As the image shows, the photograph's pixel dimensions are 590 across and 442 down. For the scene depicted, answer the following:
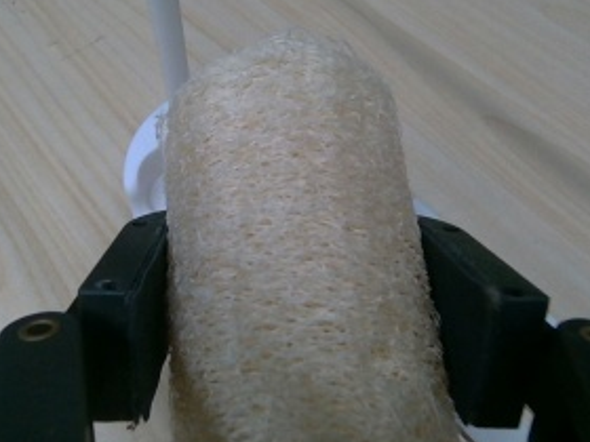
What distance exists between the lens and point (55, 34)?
0.561 ft

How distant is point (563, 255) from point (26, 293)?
165mm

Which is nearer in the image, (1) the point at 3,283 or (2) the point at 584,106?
(1) the point at 3,283

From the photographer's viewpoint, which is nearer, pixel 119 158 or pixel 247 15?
pixel 119 158

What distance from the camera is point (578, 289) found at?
149 millimetres

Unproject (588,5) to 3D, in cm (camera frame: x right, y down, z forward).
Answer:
(12.5, -9.3, 20.9)

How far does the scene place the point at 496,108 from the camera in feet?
0.584

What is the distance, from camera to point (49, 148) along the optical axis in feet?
0.486

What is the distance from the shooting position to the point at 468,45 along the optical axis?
0.628 ft

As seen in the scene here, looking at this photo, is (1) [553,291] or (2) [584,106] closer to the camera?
(1) [553,291]

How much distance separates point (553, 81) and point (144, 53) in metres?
0.159

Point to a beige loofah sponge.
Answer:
[300, 266]

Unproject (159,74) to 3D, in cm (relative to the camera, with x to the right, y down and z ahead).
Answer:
(-5.1, -5.5, 16.7)

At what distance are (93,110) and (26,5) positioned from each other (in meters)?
0.066

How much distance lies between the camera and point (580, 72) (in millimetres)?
190

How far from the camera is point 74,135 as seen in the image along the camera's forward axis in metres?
0.152

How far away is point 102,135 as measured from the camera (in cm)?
15.3

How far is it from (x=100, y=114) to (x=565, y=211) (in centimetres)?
16.2
